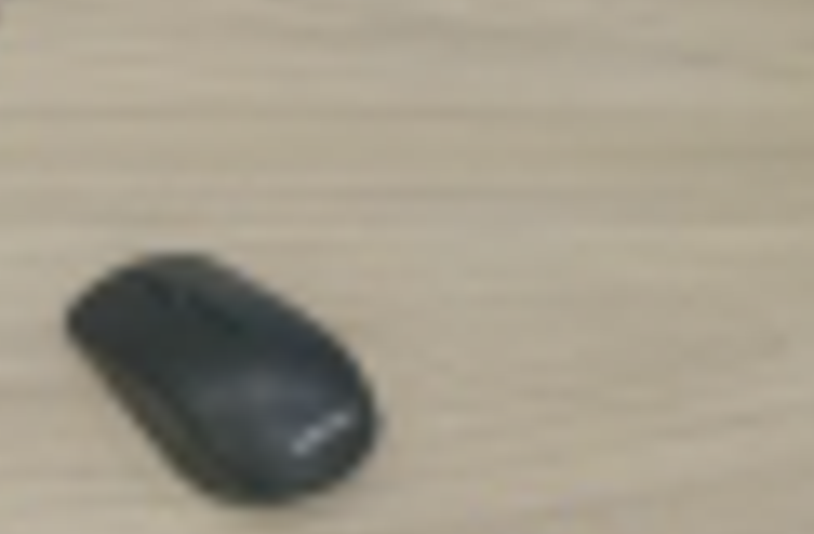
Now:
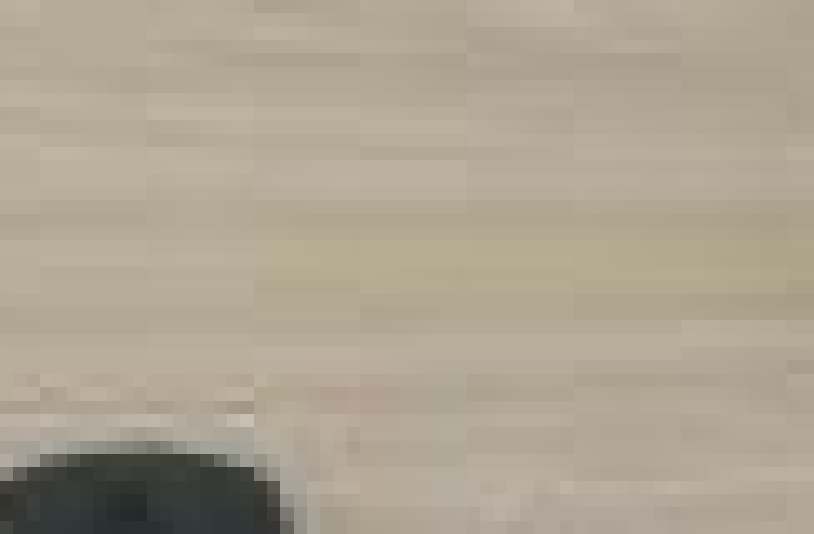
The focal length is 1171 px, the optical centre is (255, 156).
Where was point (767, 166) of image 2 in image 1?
[584, 92]
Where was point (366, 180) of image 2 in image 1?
[344, 94]
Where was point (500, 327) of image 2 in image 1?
[427, 168]
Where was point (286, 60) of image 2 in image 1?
[288, 29]
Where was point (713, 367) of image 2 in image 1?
[549, 191]
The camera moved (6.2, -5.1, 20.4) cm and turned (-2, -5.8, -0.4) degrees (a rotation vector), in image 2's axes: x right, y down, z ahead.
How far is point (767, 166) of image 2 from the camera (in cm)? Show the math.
In image 1: (584, 92)
Lens distortion: too large to triangulate
Depth ≈ 31.4 cm
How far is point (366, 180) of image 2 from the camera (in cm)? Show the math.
In image 1: (344, 94)
Lens distortion: small
With the camera's turn undone = (344, 94) rotated by (2, 5.8, 0.4) degrees = (466, 53)
Shift in y = 53 − 180 = -127 px
Pixels from centre = 53 − 156 = -103 px
Depth = (focal length × move down − pixels from centre × move ahead) ÷ shift = (1171 × (-5.1) − (-103) × 20.4) ÷ (-127) = (-5972.1 − (-2101.2)) ÷ (-127) = -3870.9 ÷ (-127) = 30.5 cm
